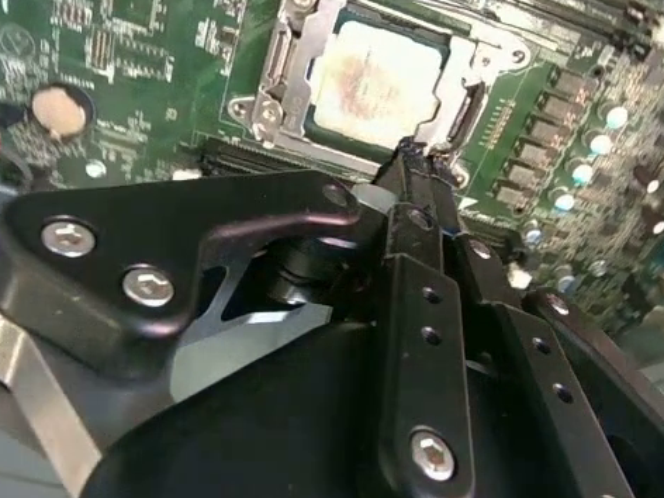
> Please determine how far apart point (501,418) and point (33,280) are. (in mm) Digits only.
65
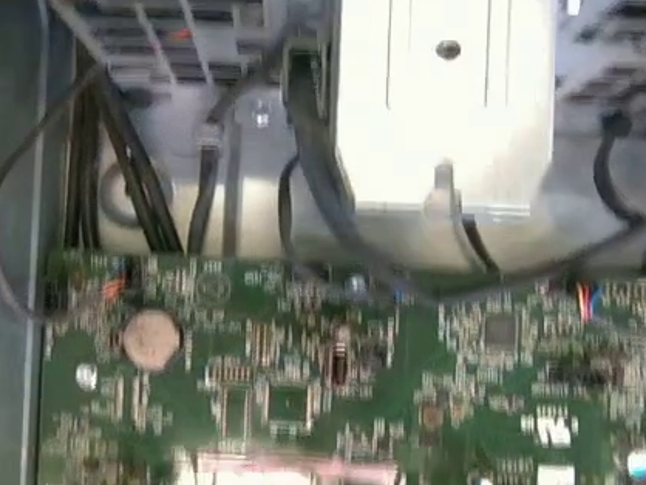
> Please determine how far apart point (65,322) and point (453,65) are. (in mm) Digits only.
154
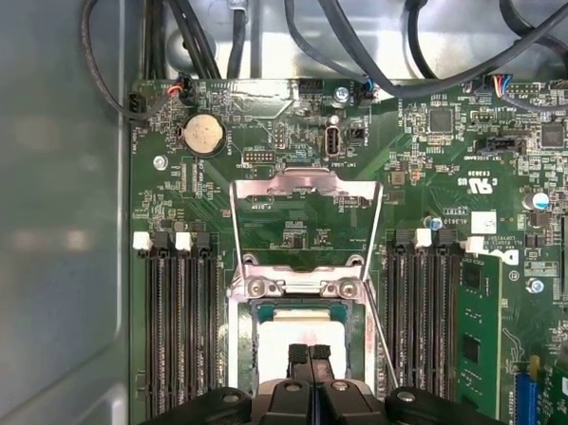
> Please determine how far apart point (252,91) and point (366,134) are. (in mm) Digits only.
63
